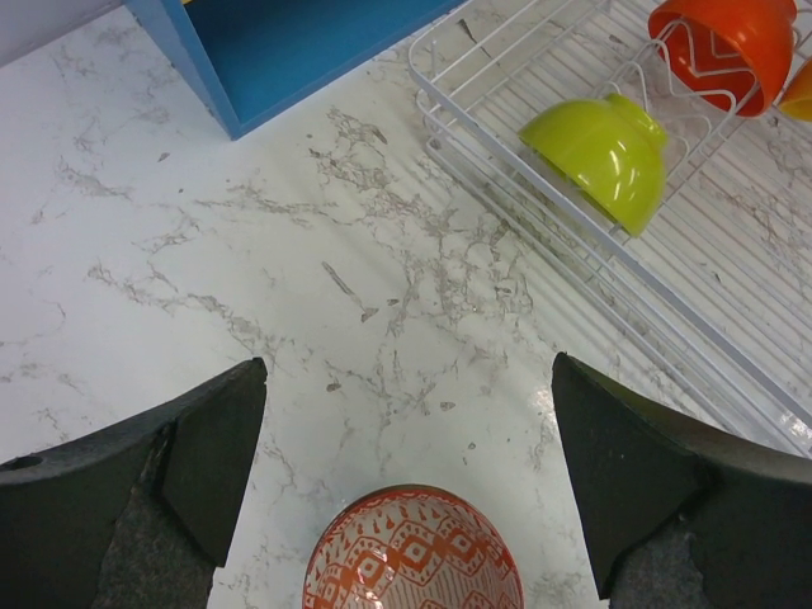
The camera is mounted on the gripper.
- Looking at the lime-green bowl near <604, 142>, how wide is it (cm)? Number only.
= 8.8
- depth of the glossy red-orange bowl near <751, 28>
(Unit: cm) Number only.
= 32.6
